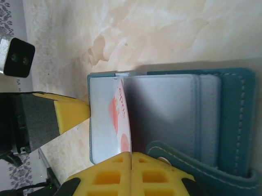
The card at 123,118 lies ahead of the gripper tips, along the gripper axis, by 0.022 m.
